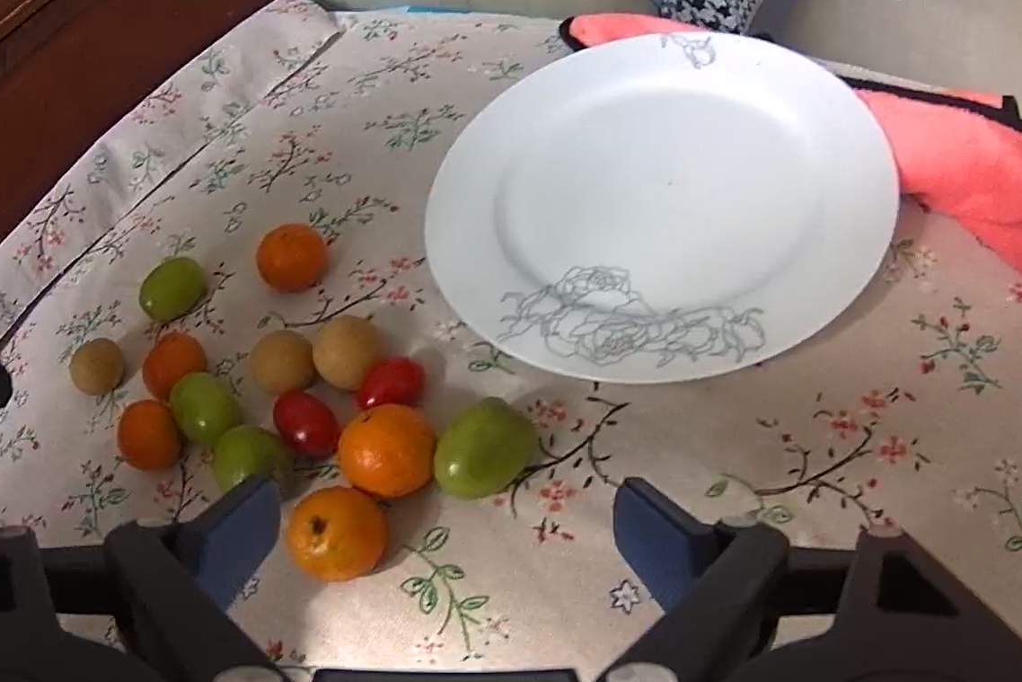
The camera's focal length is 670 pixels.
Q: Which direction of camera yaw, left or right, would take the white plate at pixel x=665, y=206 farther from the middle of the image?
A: left
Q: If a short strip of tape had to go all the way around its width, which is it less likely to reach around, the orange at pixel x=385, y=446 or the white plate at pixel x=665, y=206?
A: the white plate
